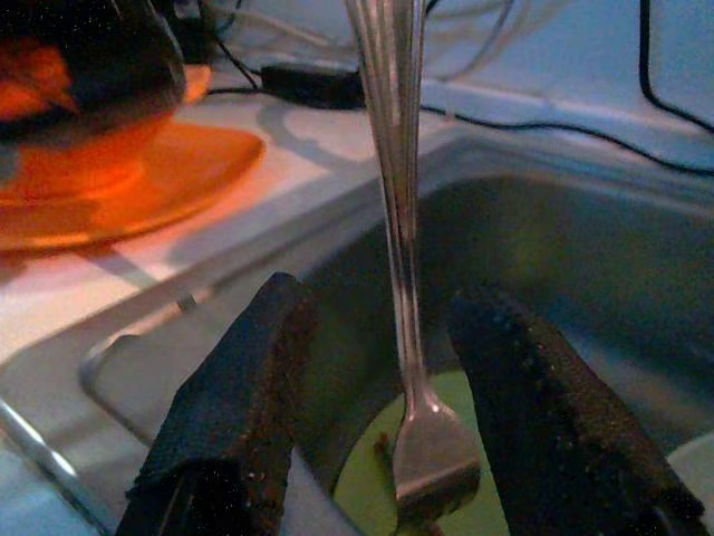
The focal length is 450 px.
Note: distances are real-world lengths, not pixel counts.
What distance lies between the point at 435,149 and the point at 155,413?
0.34m

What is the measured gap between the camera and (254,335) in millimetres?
74

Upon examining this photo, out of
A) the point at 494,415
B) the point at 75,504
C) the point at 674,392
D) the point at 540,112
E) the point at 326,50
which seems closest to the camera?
the point at 494,415

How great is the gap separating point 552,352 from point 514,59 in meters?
0.46

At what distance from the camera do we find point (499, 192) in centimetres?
38.4

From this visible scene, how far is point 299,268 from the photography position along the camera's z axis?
231 millimetres

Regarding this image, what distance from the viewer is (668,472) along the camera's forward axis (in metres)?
0.06

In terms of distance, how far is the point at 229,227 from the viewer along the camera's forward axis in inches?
9.74

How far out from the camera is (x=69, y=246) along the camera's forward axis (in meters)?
0.21

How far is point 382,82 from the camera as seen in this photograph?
0.08 m

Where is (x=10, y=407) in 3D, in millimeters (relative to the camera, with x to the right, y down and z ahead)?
(-98, 42, 125)

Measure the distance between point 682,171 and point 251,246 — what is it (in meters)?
0.39

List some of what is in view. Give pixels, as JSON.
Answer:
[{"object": "green plate", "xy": [470, 525]}]

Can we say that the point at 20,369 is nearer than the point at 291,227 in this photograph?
Yes

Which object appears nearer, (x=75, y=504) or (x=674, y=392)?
(x=75, y=504)

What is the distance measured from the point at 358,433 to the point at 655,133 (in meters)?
0.38

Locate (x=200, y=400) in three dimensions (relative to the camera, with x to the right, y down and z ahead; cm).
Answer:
(-2.2, 2.0, 6.3)

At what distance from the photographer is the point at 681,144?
15.55 inches
